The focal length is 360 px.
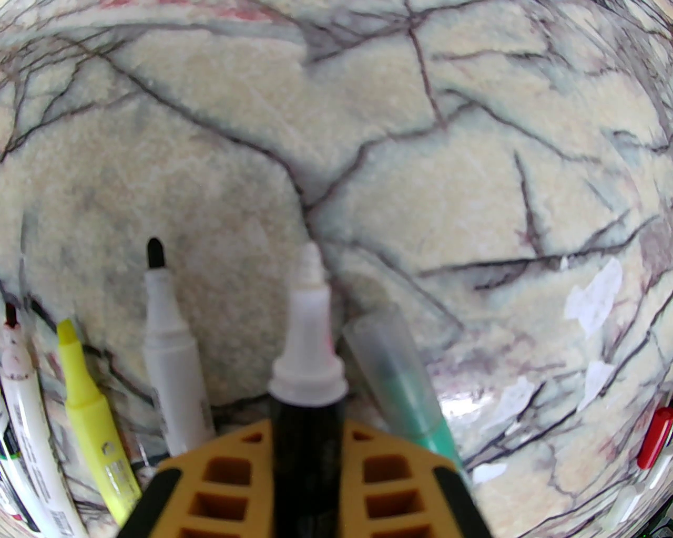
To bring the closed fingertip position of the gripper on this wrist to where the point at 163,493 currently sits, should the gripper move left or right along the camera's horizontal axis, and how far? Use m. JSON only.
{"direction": "left", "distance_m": 0.023}

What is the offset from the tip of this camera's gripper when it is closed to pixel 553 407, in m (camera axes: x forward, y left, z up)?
(0.001, -0.094, -0.008)

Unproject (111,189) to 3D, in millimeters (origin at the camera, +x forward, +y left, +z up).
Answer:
(87, 56, 20)

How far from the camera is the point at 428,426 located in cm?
8.1

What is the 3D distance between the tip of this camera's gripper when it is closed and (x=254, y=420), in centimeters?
1.0

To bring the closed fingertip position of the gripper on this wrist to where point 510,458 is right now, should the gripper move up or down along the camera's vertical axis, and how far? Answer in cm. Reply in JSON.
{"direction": "down", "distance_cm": 2.8}

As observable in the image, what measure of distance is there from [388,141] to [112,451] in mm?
123

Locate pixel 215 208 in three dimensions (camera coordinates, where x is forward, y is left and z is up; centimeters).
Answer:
(8.7, 2.4, 1.3)

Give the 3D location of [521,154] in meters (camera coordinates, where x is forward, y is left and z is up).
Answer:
(0.086, -0.064, 0.031)

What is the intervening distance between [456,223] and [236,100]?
0.067m

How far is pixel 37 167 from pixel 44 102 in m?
0.024

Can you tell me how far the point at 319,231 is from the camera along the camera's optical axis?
8.8 cm

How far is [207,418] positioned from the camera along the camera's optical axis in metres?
0.084

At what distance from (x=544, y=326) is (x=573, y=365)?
0.026m

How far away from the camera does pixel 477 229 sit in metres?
0.088

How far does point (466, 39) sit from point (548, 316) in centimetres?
9.1

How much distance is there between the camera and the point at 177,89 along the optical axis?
0.085 meters

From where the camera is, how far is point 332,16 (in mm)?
83

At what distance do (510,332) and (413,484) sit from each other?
0.057m

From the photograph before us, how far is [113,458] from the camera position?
8.4 cm

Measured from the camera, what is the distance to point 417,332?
0.090 m

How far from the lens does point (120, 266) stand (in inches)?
3.49
